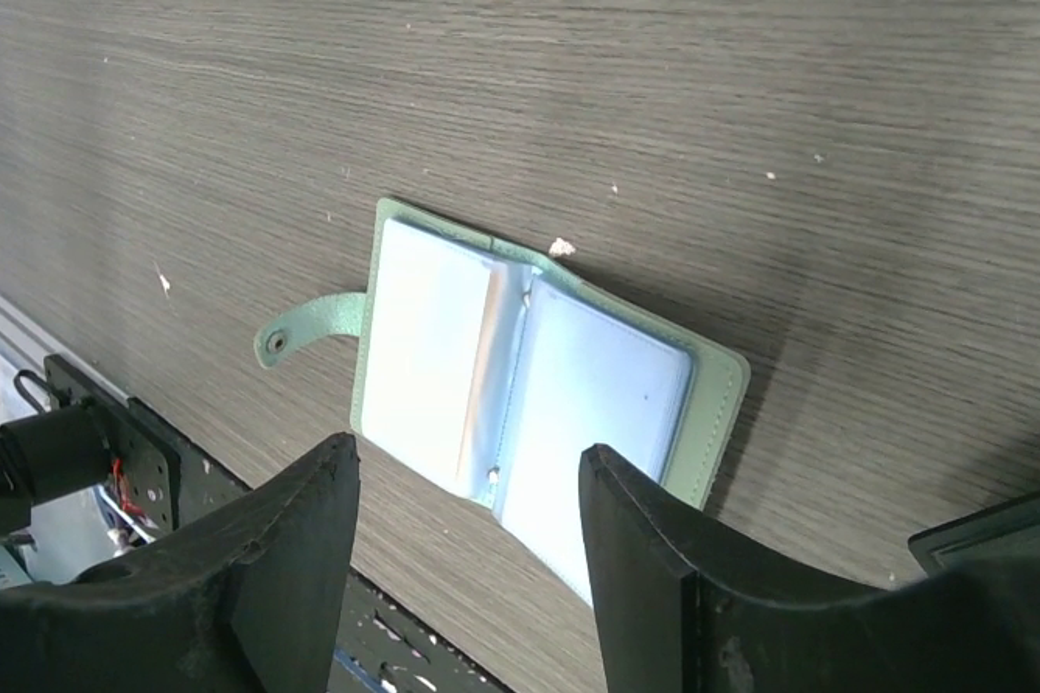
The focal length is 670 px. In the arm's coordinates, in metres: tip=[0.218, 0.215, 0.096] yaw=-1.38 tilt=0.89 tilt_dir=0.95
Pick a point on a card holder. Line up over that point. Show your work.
Card holder: pixel (520, 369)
Going straight down, the gripper lands at: (610, 389)
Error right in the picture ≈ -0.042 m
Error up in the picture ≈ -0.004 m
Picture right, in the arm's axes = (cos(yaw), sin(yaw)) = (cos(-1.38), sin(-1.38)) = (0.190, -0.982)
Picture up, in the arm's axes = (-sin(yaw), cos(yaw)) = (0.982, 0.190)
Move = error right × picture right + error up × picture up = -0.042 × (0.190, -0.982) + (-0.004) × (0.982, 0.190) = (-0.012, 0.040) m
New position = tip + move = (0.218, 0.215) + (-0.012, 0.040) = (0.206, 0.255) m
Distance to move = √((-0.012)² + 0.040²) = 0.042 m
Lined up before the move (within 0.02 m)? 0.042 ≥ 0.02, so no
